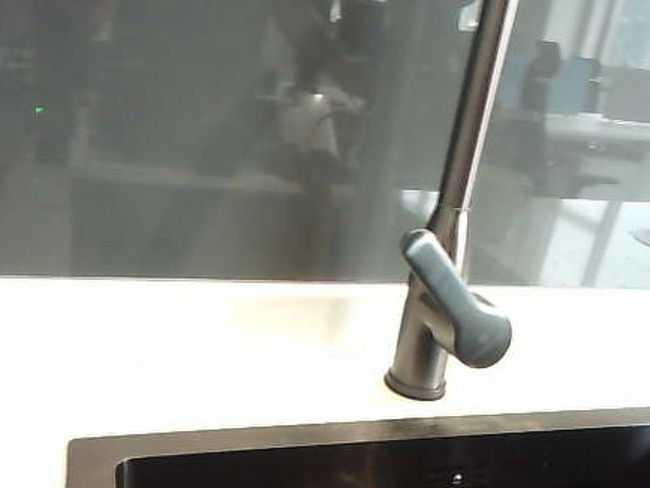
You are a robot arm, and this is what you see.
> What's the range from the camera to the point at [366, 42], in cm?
51.3
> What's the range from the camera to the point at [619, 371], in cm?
60.8
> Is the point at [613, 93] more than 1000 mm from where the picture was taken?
No
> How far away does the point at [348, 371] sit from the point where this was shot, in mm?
533
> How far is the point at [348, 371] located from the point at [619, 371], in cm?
25.8
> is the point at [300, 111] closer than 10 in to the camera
No
